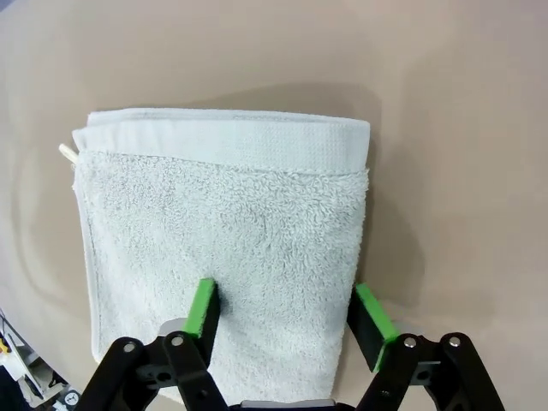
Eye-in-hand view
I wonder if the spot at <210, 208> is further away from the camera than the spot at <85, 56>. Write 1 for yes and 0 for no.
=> 0
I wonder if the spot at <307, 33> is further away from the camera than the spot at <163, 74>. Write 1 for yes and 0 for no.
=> 0
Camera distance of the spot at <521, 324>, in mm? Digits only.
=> 116
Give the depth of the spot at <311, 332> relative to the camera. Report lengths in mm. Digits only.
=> 131
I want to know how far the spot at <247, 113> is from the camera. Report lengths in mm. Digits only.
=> 129
